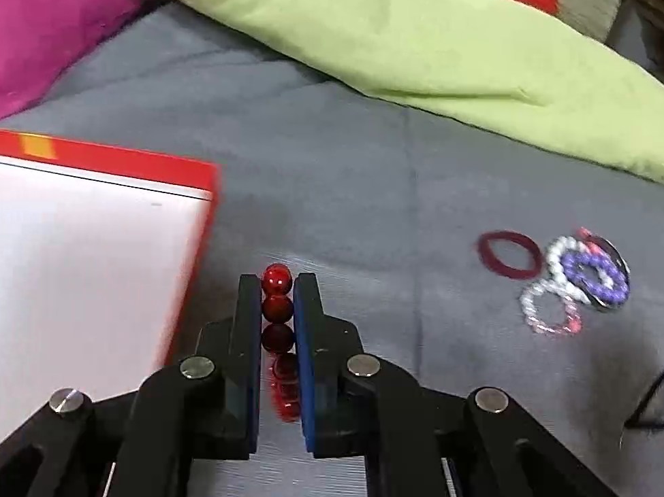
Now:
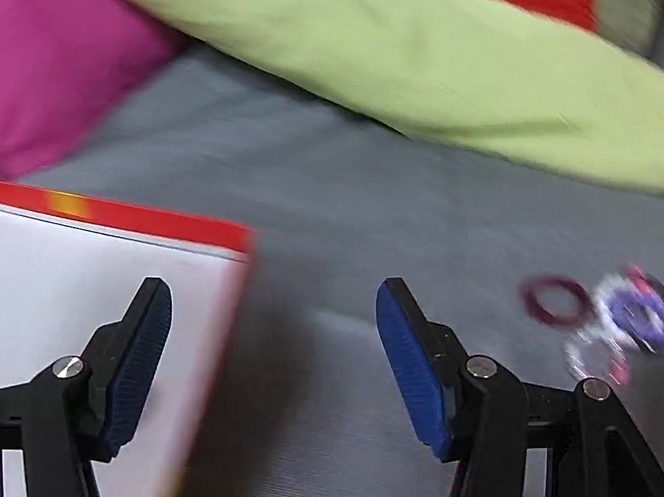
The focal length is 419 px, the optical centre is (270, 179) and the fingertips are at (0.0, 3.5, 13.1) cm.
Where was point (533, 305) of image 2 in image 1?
[487, 257]
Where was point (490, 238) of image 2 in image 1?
[444, 194]
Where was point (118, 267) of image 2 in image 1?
[85, 207]
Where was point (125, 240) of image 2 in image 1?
[93, 181]
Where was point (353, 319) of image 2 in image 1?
[309, 258]
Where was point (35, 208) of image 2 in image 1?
[3, 152]
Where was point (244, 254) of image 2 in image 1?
[208, 193]
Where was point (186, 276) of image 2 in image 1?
[152, 213]
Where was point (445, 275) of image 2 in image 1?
[400, 224]
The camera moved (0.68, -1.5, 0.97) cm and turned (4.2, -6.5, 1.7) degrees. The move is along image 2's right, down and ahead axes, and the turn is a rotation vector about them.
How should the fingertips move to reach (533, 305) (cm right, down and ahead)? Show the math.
Same point in image 1: (487, 257)
Lens distortion: too large to triangulate
Estimated depth ~ 22.1 cm
Right of the camera ~ 16.9 cm
Down from the camera ~ 8.1 cm
From the fingertips = (right, down, depth) - fingertips = (16.9, 8.1, 22.1) - (0.0, 3.5, 13.1) = (16.9, 4.6, 9.0) cm
Between the fingers? no
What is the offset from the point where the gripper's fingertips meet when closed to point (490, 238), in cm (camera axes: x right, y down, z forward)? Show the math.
Same point in image 1: (444, 194)
Lens distortion: too large to triangulate
Estimated depth ~ 27.0 cm
Right of the camera ~ 15.9 cm
Down from the camera ~ 4.3 cm
From the fingertips = (right, down, depth) - fingertips = (15.9, 4.3, 27.0) - (0.0, 3.5, 13.1) = (15.9, 0.8, 13.9) cm
Between the fingers? no
